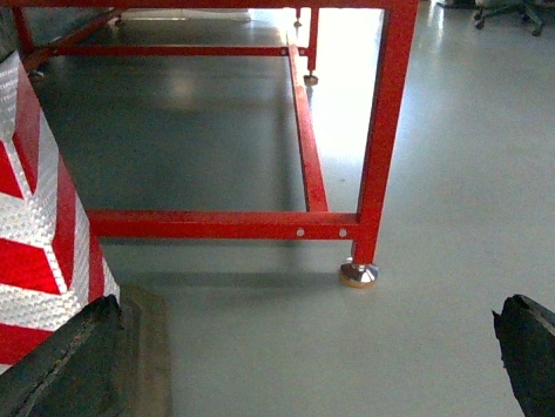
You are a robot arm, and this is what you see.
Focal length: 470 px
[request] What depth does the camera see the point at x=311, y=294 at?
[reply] 37.3 in.
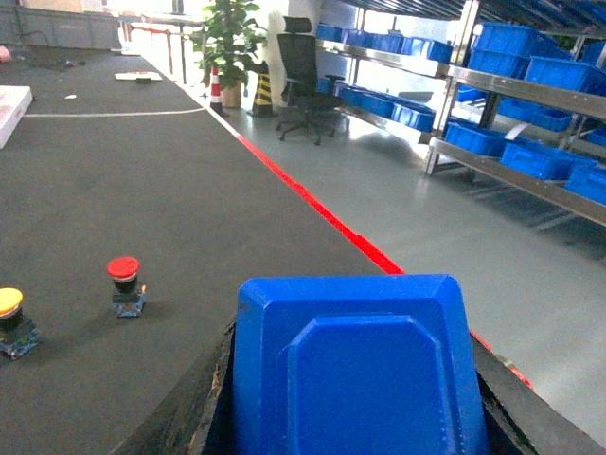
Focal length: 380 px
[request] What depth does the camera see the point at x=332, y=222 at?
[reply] 32.1 in.
